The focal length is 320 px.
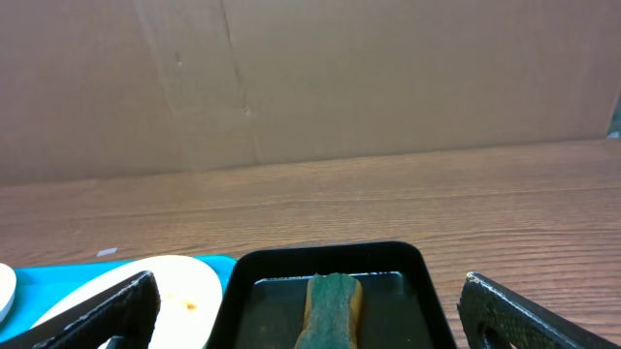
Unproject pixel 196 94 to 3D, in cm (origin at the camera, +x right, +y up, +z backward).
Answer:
(-21.1, 15.0, -59.6)

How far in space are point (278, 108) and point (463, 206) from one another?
0.359 m

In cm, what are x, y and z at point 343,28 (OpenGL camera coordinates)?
(6.1, 24.4, -52.8)

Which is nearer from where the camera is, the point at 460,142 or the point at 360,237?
the point at 360,237

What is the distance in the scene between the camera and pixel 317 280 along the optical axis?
11.83 inches

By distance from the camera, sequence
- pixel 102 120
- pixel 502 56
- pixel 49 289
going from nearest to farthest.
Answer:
pixel 49 289 < pixel 502 56 < pixel 102 120

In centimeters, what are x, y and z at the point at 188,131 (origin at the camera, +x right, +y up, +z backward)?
(-24.0, 8.5, -63.3)

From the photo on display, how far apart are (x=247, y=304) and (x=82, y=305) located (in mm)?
272

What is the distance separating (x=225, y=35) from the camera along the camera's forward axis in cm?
54.4

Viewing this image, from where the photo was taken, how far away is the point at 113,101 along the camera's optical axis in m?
0.615

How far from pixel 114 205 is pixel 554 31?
2.682 ft

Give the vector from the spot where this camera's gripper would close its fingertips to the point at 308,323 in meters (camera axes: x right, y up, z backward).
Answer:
(0.001, -0.093, -0.173)

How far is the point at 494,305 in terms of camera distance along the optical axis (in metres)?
0.078

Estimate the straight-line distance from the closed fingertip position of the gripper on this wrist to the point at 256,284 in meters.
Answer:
0.266

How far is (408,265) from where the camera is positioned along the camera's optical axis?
313mm

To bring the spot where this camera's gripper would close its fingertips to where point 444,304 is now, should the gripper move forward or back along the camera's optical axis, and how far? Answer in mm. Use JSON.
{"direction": "forward", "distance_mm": 203}

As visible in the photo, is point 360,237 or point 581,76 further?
point 581,76

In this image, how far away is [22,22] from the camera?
0.557 metres

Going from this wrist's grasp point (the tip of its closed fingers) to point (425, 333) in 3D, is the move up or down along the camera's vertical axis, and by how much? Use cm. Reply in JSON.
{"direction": "down", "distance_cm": 10.2}

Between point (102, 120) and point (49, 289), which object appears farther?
point (102, 120)

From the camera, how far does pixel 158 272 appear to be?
0.369 metres

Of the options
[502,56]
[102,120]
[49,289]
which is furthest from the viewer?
[102,120]

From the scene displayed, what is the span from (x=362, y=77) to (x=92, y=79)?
20.12 inches

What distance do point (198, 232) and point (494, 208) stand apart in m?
0.418

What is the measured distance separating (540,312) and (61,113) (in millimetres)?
810

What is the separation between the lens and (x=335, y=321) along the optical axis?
0.261 meters

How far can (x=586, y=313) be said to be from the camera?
27.2 cm
